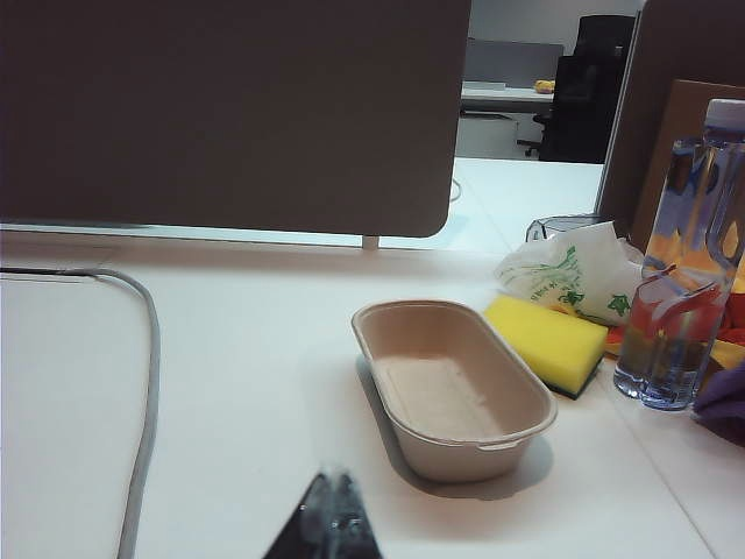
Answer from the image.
Q: sideways offset the yellow sponge at (547, 339) vs gripper
A: left 14.2 cm
B: right 14.2 cm
A: B
Q: To center the gripper on the beige tray at (448, 389), go left or right?
A: left
B: right
A: B
Q: The yellow sponge at (547, 339) — how far ahead of the fingertips along the approach axis?
A: 28.7 cm
B: 19.6 cm
A: A
Q: In gripper-forward terms, how far away is the beige tray at (448, 389) from the tips?
A: 14.8 cm
B: 25.3 cm
A: B
